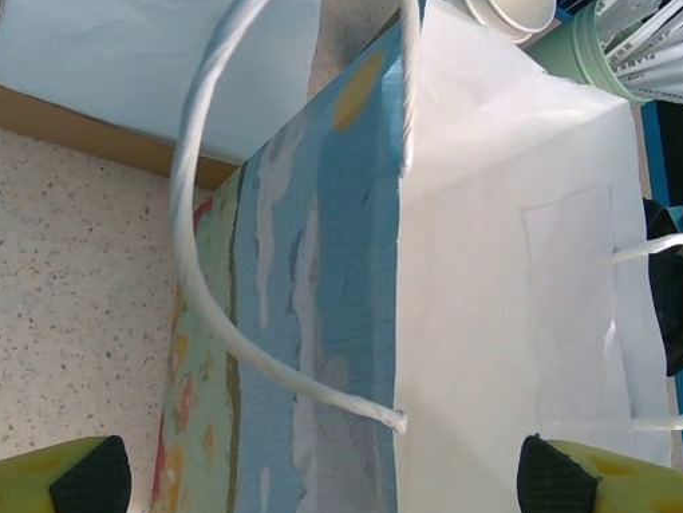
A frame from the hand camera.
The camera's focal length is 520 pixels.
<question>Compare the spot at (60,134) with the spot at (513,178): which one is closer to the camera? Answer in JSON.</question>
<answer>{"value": "spot at (513,178)"}</answer>
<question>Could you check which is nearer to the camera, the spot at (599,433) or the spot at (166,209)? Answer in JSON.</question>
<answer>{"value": "spot at (599,433)"}</answer>
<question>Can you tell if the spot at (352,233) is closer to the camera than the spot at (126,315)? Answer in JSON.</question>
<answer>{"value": true}</answer>
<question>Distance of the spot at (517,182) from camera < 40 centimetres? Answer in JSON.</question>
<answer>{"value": true}</answer>
